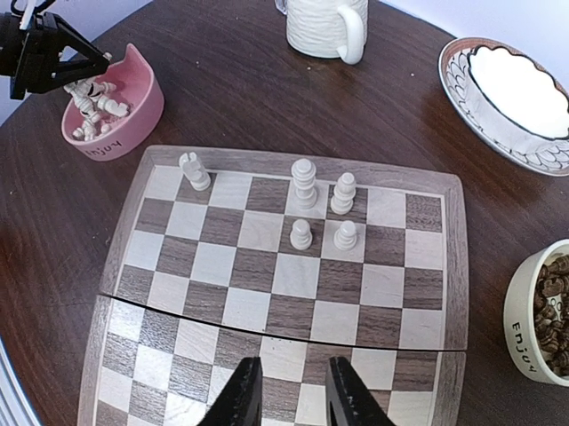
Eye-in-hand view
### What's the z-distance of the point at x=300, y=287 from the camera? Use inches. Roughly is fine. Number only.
8

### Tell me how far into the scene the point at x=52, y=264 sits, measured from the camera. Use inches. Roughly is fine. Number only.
10

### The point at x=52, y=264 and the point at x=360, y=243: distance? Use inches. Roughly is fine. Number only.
12

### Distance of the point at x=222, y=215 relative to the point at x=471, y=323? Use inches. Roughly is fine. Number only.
9

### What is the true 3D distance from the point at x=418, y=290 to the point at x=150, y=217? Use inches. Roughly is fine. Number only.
8

